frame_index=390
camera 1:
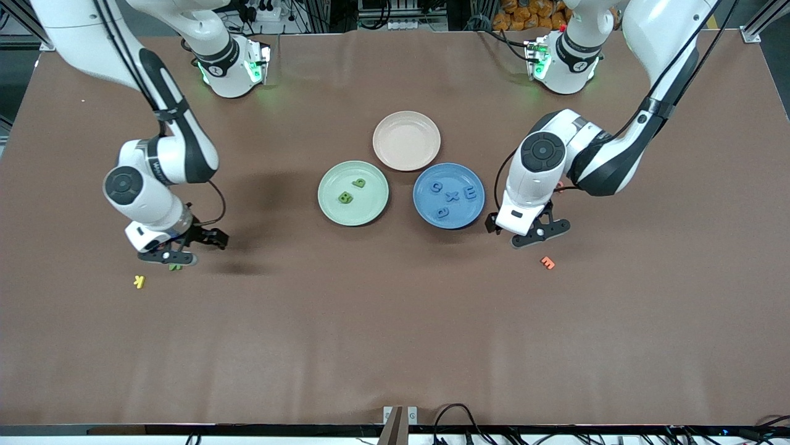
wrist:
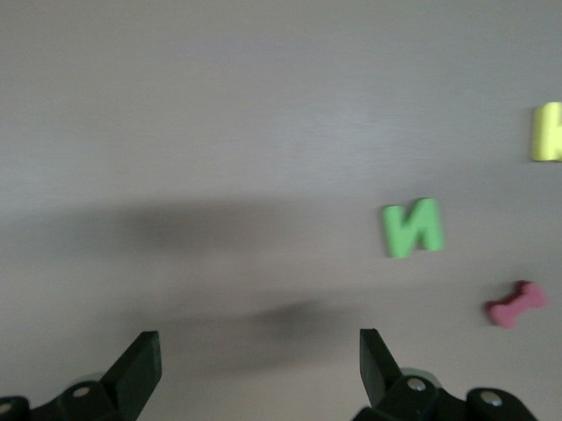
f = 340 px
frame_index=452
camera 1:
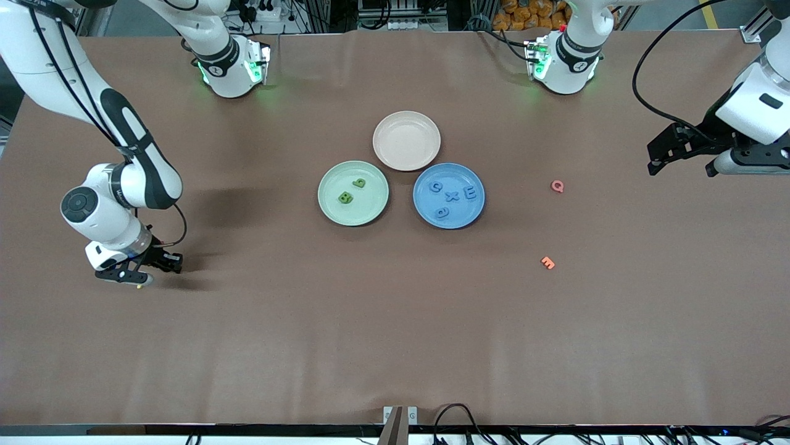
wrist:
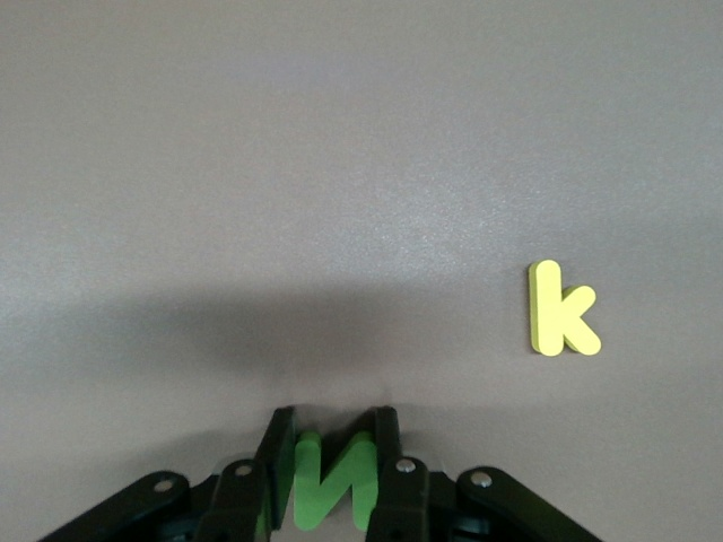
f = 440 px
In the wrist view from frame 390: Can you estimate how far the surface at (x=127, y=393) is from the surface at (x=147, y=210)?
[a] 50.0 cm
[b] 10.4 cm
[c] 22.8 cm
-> b
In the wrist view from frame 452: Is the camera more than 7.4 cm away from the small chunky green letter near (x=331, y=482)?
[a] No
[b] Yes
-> b
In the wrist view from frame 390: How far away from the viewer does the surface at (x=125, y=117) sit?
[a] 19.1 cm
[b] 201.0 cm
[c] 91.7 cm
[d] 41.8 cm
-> a
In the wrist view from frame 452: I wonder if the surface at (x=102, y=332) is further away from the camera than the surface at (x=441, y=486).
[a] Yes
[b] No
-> a
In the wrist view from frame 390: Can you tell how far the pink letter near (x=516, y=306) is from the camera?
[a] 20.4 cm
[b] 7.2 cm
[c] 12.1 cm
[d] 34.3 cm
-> a
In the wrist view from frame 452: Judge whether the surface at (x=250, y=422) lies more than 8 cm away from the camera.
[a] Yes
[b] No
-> a
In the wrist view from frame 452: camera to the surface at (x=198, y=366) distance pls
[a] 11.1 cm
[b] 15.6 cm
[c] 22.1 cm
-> b
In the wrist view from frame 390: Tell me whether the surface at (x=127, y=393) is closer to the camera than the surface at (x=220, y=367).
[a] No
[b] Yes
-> b
